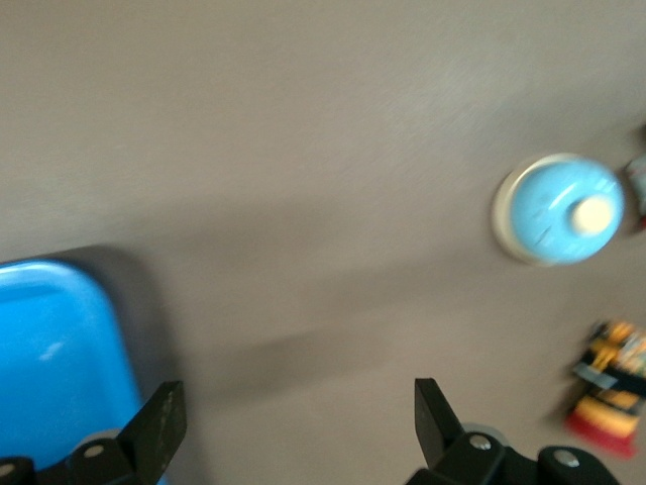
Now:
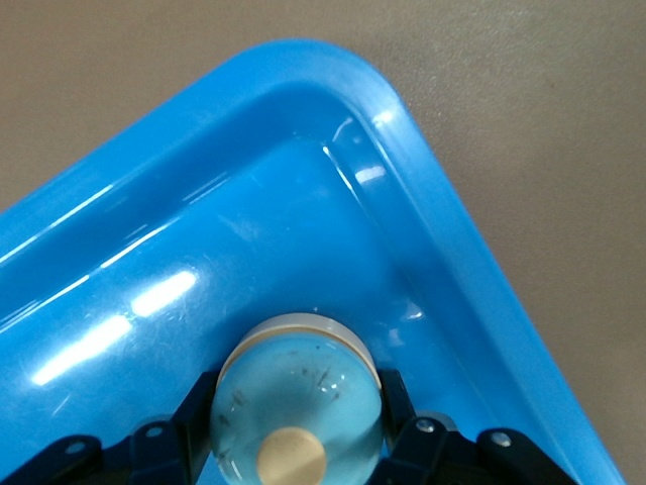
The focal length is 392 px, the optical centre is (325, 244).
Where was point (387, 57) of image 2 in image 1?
[142, 262]
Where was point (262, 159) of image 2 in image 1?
[48, 294]
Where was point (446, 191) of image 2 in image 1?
[114, 368]
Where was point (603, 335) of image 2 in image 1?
[225, 451]
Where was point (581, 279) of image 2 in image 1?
[221, 418]
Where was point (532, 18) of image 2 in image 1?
[233, 271]
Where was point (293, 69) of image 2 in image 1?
[49, 282]
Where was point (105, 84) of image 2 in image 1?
out of view
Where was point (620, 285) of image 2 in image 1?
[242, 428]
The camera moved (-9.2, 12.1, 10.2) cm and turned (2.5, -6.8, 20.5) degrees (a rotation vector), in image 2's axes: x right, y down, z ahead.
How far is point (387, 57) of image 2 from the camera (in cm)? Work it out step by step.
Match in image 1: (142, 262)
Lens distortion: small
Without the rotation = (142, 262) rotated by (-2.5, 6.8, -20.5) degrees = (214, 330)
Shift in y = 330 − 57 = 273 px
Pixels from centre = 330 − 244 = 86 px
Depth = (focal length × move down − pixels from centre × move ahead) ÷ shift = (392 × 12.1 − 86 × 10.2) ÷ 273 = (4743.2 − 877.2) ÷ 273 = 3866 ÷ 273 = 14.2 cm
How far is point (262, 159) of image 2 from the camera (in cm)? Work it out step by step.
Match in image 1: (48, 294)
Lens distortion: small
Without the rotation = (48, 294) rotated by (-2.5, 6.8, -20.5) degrees = (144, 388)
Shift in y = 388 − 159 = 229 px
Pixels from centre = 388 − 244 = 144 px
Depth = (focal length × move down − pixels from centre × move ahead) ÷ shift = (392 × 12.1 − 144 × 10.2) ÷ 229 = (4743.2 − 1468.8) ÷ 229 = 3274.4 ÷ 229 = 14.3 cm
